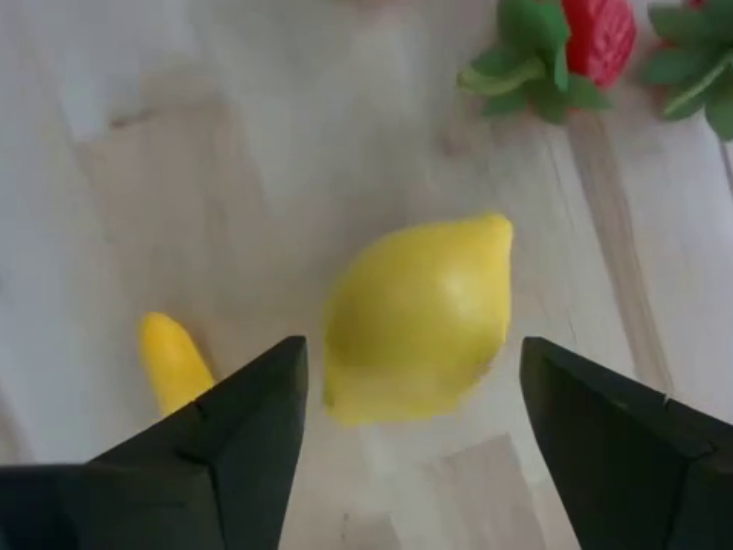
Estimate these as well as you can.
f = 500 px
> Of point (200, 442) and the yellow lemon located at (420, 320), which has the smaller depth?
Point (200, 442)
> Find the depth of point (3, 365). (Unit: inches)
5.6in
> From this vantage point, how far off is point (570, 433)? (Unit: inches)
3.3in
> What's nearer the camera in this picture, point (129, 188) or point (619, 55)?
Point (619, 55)
> Quick check: how far is point (619, 55) from the yellow lemon located at (420, 320)? (Unit: inches)
3.2in
